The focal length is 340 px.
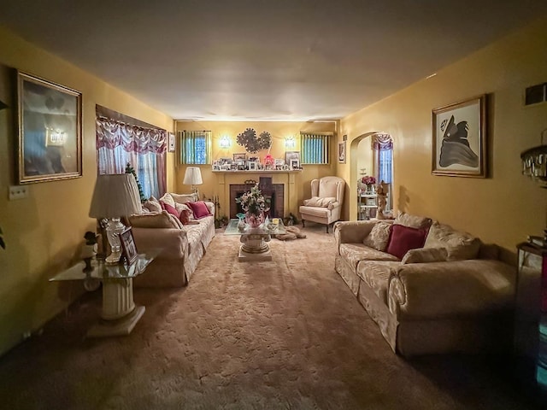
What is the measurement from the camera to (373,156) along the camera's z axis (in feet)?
27.1

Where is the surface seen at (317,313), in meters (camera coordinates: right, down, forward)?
(0.41, 1.00, 3.16)

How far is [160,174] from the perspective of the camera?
21.0ft

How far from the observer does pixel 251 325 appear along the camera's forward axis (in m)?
2.91

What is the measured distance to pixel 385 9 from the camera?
214cm

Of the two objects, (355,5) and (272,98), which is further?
(272,98)

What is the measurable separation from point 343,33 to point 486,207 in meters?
1.86

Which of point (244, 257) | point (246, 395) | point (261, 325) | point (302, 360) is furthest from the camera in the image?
point (244, 257)

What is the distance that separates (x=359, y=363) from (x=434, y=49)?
260 centimetres

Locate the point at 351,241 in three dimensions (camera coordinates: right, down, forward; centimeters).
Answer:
(96, 44, 416)

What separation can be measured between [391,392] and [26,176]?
3.05 meters

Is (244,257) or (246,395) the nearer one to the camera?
(246,395)

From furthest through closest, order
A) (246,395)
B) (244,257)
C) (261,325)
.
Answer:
(244,257) → (261,325) → (246,395)

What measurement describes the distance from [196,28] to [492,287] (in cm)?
276

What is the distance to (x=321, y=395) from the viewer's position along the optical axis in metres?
2.04

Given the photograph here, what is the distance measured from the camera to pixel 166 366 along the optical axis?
7.65 ft

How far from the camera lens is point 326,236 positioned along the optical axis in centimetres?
650

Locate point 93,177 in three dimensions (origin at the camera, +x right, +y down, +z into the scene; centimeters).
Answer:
(-206, -32, 389)

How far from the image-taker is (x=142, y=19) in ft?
7.48

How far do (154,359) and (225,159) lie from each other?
222 inches

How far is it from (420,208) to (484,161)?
1255mm

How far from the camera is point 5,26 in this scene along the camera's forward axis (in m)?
2.44

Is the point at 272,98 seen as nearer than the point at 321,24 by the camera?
No
